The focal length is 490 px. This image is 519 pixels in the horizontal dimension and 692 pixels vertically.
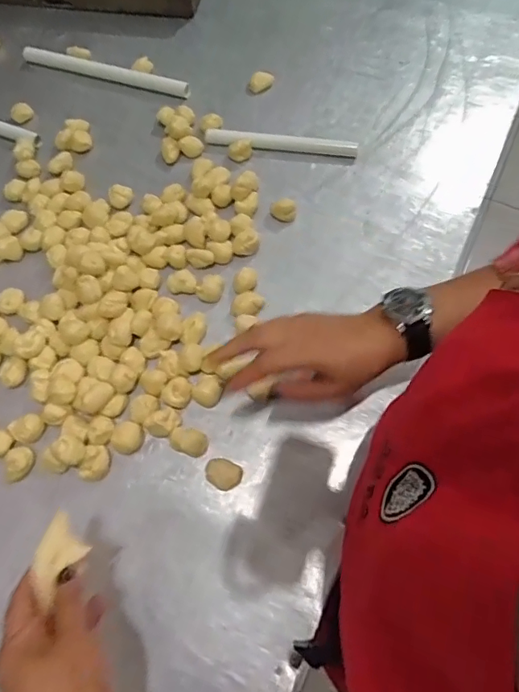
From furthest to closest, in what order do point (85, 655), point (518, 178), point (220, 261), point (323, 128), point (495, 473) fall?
point (518, 178) > point (323, 128) > point (220, 261) > point (85, 655) > point (495, 473)

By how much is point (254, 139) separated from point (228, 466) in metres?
0.415

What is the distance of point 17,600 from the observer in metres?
0.398

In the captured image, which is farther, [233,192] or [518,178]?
[518,178]

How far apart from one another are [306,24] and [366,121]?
21.8 centimetres

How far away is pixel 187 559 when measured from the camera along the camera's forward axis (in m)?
0.503

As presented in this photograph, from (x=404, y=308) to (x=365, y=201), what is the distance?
0.244 metres

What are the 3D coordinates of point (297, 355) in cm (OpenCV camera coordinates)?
(3.1, 0.1, 40.5)

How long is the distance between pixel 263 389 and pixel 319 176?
13.42 inches

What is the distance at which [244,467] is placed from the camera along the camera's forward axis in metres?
0.530

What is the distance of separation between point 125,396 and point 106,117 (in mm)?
429

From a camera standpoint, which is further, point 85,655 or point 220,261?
point 220,261

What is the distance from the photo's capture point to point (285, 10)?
0.710m

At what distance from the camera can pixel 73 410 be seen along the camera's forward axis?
1.784ft

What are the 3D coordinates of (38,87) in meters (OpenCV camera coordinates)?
(-0.350, -0.415, 0.725)

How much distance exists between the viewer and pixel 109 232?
61.2 centimetres

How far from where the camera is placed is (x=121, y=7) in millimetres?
751

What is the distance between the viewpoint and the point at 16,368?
0.555 m

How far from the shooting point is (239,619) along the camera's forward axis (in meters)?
0.488

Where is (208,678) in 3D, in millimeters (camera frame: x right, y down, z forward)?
(-42, 273, 480)

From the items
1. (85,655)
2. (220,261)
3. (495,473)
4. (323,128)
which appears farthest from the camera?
(323,128)

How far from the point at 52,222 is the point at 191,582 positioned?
1.450 feet

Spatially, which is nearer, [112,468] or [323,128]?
[112,468]
